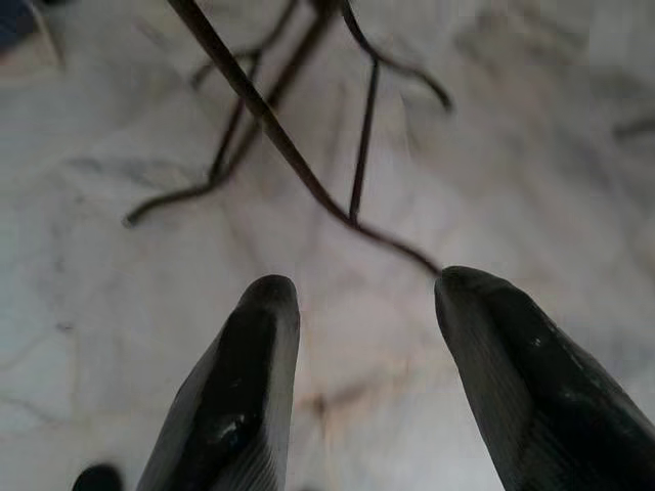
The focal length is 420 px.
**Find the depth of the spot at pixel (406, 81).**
I'd say 39.6 inches.

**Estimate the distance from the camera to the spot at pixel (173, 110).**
Looks like 36.8 inches.

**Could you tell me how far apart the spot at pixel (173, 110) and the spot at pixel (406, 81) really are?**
I'd say 21.9 inches.

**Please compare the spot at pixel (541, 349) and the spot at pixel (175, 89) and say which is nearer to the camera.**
The nearer one is the spot at pixel (541, 349).

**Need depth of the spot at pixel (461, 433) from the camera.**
Roughly 25.6 inches from the viewpoint.

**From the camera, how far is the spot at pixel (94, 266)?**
Roughly 31.5 inches.

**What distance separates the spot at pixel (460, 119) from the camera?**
Approximately 37.3 inches.

